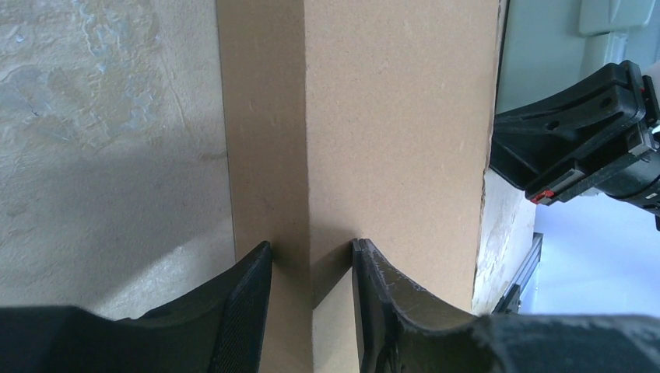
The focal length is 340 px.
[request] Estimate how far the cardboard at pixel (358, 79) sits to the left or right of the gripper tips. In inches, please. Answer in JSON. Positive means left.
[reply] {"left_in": -0.7}
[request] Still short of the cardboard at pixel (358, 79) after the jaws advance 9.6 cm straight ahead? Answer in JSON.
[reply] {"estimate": false}
